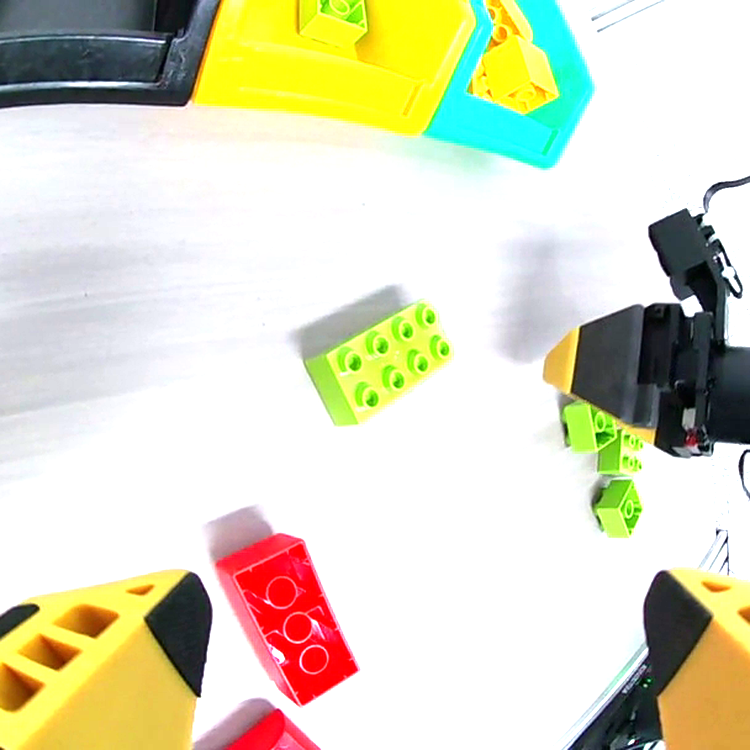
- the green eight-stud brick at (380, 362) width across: 1.3in.
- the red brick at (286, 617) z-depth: 6.7in.
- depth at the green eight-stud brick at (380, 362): 8.7in.
